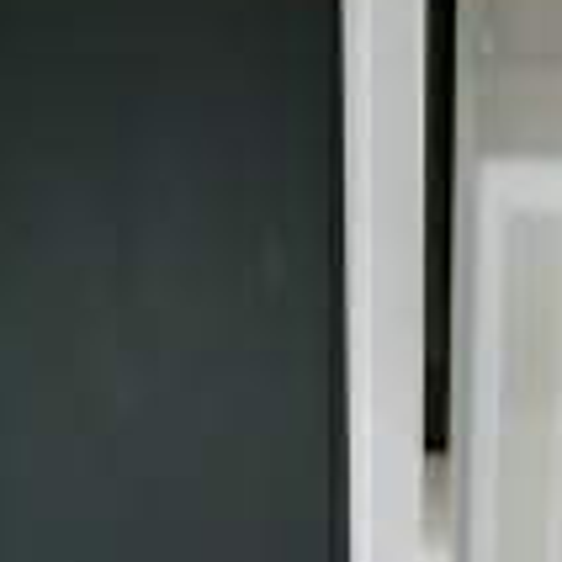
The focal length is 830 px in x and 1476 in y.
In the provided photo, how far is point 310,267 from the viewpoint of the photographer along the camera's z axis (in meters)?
0.258

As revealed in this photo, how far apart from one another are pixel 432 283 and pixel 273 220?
1.95 inches

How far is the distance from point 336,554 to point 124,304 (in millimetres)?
83

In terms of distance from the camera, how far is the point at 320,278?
0.258 m

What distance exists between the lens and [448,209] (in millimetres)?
243

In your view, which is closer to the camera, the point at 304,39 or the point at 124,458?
the point at 304,39

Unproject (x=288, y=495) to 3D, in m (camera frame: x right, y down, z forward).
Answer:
(0.003, 0.040, 0.280)

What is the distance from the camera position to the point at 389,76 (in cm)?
20.7

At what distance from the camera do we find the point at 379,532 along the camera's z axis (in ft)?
0.790

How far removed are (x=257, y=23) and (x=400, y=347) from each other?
0.219 ft

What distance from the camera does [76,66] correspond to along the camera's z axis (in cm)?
25.4

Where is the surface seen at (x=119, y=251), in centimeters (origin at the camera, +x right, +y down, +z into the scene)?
(-5.0, -0.5, 26.7)

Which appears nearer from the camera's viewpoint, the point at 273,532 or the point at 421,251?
the point at 421,251

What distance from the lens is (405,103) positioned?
0.208 meters

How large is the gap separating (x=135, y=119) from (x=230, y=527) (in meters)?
0.084

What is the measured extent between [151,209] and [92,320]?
0.031 meters

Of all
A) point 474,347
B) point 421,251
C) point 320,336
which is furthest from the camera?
point 320,336

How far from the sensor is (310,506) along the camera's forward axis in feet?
0.916

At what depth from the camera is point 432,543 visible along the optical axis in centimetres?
24.0

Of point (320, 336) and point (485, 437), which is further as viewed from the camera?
point (320, 336)

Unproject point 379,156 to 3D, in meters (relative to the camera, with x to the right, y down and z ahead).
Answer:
(0.025, -0.018, 0.213)

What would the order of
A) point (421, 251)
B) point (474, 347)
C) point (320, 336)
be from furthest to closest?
point (320, 336), point (421, 251), point (474, 347)
